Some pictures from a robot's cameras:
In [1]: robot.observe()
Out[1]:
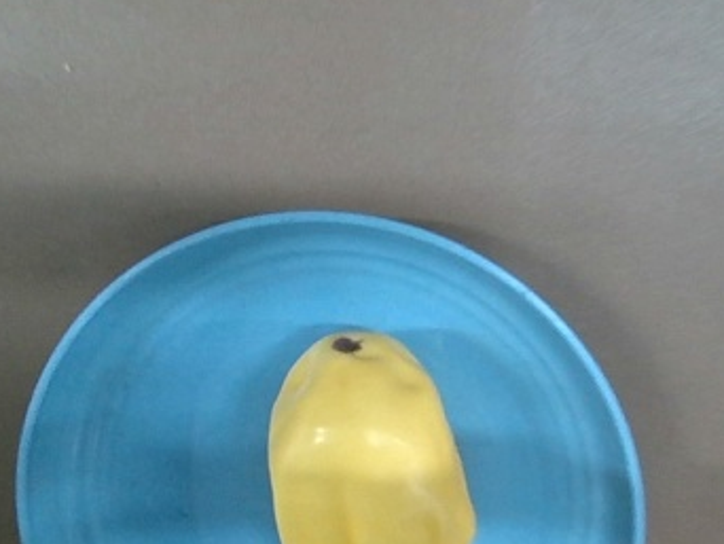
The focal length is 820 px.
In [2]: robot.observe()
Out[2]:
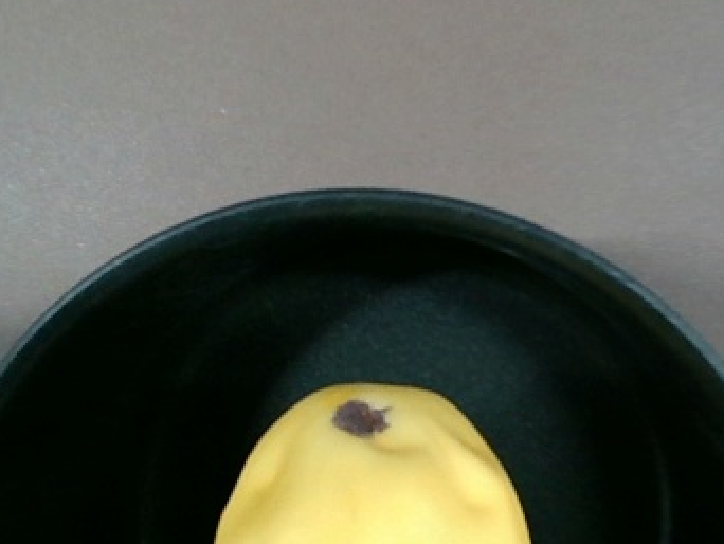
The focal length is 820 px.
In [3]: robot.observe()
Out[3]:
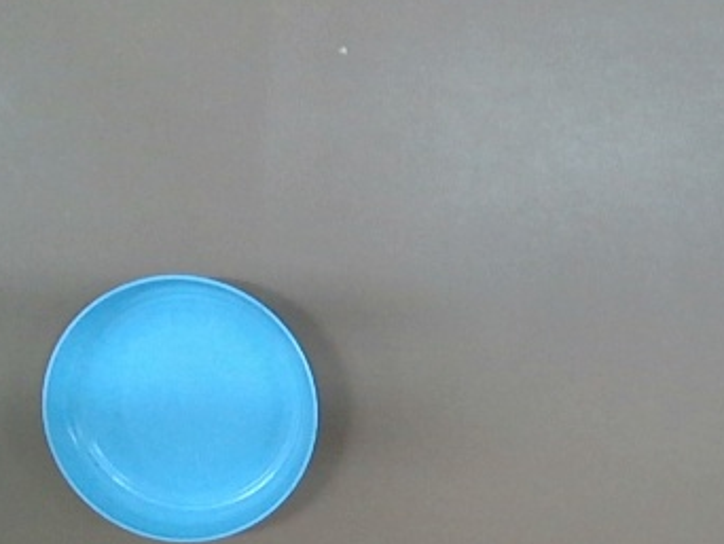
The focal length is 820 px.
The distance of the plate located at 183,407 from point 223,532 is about 3.8 inches.
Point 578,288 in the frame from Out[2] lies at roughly 6.2 inches from the camera.
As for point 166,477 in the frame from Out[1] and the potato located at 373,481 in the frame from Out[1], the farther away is point 166,477 in the frame from Out[1].
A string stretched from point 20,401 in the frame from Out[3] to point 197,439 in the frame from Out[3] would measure 5.4 inches.
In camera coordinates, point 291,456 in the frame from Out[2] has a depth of 4.6 inches.
